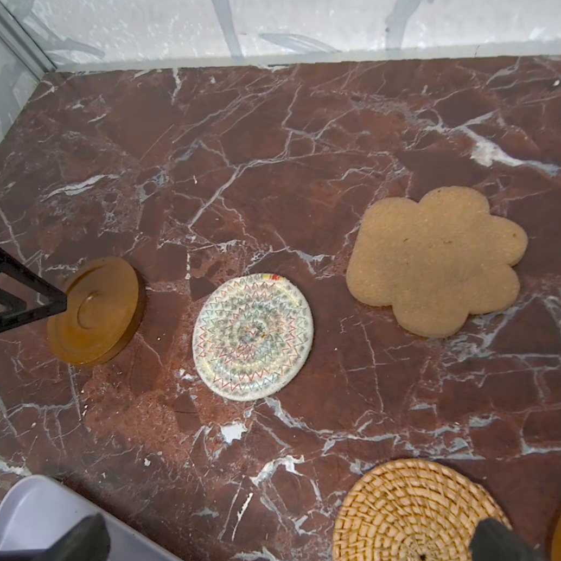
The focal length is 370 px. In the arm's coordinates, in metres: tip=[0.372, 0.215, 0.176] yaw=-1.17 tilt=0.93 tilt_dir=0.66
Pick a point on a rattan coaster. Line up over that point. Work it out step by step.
Rattan coaster: pixel (412, 512)
Where the gripper would land: (365, 512)
Error right in the image ≈ 0.029 m
Error up in the image ≈ 0.000 m
Image right, in the arm's axes = (cos(yaw), sin(yaw)) = (cos(-1.17), sin(-1.17)) = (0.390, -0.921)
Image up, in the arm's axes = (-sin(yaw), cos(yaw)) = (0.921, 0.390)
Move = error right × image right + error up × image up = 0.029 × (0.390, -0.921) + 0.000 × (0.921, 0.390) = (0.011, -0.027) m
New position = tip + move = (0.372, 0.215) + (0.011, -0.027) = (0.383, 0.188) m
Distance to move = √(0.011² + (-0.027)²) = 0.029 m
Lined up before moving (within 0.02 m)? 0.029 ≥ 0.02, so no
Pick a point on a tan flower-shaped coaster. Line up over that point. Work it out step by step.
Tan flower-shaped coaster: pixel (437, 252)
Where the gripper would land: (365, 512)
Error right in the image ≈ 0.072 m
Error up in the image ≈ 0.166 m
Image right, in the arm's axes = (cos(yaw), sin(yaw)) = (cos(-1.17), sin(-1.17)) = (0.390, -0.921)
Image up, in the arm's axes = (-sin(yaw), cos(yaw)) = (0.921, 0.390)
Move = error right × image right + error up × image up = 0.072 × (0.390, -0.921) + 0.166 × (0.921, 0.390) = (0.181, -0.002) m
New position = tip + move = (0.372, 0.215) + (0.181, -0.002) = (0.553, 0.213) m
Distance to move = √(0.181² + (-0.002)²) = 0.181 m
Lined up before moving (within 0.02 m)? 0.181 ≥ 0.02, so no
